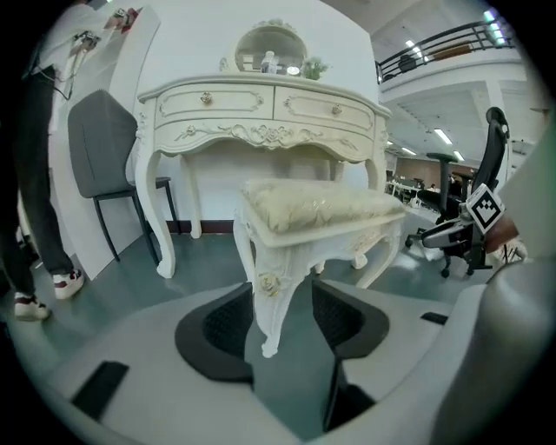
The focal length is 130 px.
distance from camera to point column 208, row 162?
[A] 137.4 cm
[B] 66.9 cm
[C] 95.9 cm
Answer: B
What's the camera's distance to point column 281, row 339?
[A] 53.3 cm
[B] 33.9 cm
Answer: B
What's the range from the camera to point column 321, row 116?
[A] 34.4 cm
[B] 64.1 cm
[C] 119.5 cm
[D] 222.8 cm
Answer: A
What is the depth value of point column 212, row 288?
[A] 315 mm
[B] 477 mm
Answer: B
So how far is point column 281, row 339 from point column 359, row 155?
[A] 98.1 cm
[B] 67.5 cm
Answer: B
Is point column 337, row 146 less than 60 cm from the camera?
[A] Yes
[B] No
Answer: A
